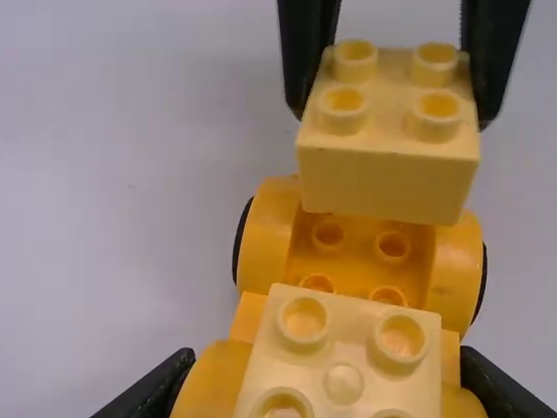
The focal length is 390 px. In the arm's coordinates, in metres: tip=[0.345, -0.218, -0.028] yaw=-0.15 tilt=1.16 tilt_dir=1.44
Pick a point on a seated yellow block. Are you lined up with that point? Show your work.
Seated yellow block: pixel (341, 379)
Where the gripper would land, going straight down: (319, 371)
Error right in the image ≈ 0.005 m
Error up in the image ≈ -0.012 m
Image right, in the arm's axes = (cos(yaw), sin(yaw)) = (cos(-0.15), sin(-0.15)) = (0.989, -0.149)
Image up, in the arm's axes = (-sin(yaw), cos(yaw)) = (0.149, 0.989)
Move = error right × image right + error up × image up = 0.005 × (0.989, -0.149) + (-0.012) × (0.149, 0.989) = (0.003, -0.013) m
Target = tip + move = (0.345, -0.218) + (0.003, -0.013) = (0.348, -0.231) m
Distance to move = √(0.003² + (-0.013)²) = 0.013 m
Lined up (within 0.02 m)? 0.013 < 0.02, so yes
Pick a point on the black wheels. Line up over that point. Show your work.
Black wheels: pixel (482, 289)
Where the gripper would land, going straight down: (319, 371)
Error right in the image ≈ 0.041 m
Error up in the image ≈ 0.016 m
Image right, in the arm's axes = (cos(yaw), sin(yaw)) = (cos(-0.15), sin(-0.15)) = (0.989, -0.149)
Image up, in the arm's axes = (-sin(yaw), cos(yaw)) = (0.149, 0.989)
Move = error right × image right + error up × image up = 0.041 × (0.989, -0.149) + 0.016 × (0.149, 0.989) = (0.043, 0.010) m
Target = tip + move = (0.345, -0.218) + (0.043, 0.010) = (0.388, -0.208) m
Distance to move = √(0.043² + 0.010²) = 0.044 m
Lined up before moving (within 0.02 m)? 0.044 ≥ 0.02, so no
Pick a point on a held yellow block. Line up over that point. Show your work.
Held yellow block: pixel (385, 180)
Where the gripper would land, going straight down: (319, 371)
Error right in the image ≈ 0.014 m
Error up in the image ≈ 0.019 m
Image right, in the arm's axes = (cos(yaw), sin(yaw)) = (cos(-0.15), sin(-0.15)) = (0.989, -0.149)
Image up, in the arm's axes = (-sin(yaw), cos(yaw)) = (0.149, 0.989)
Move = error right × image right + error up × image up = 0.014 × (0.989, -0.149) + 0.019 × (0.149, 0.989) = (0.017, 0.017) m
Target = tip + move = (0.345, -0.218) + (0.017, 0.017) = (0.362, -0.201) m
Distance to move = √(0.017² + 0.017²) = 0.024 m
Lined up before moving (within 0.02 m)? 0.024 ≥ 0.02, so no
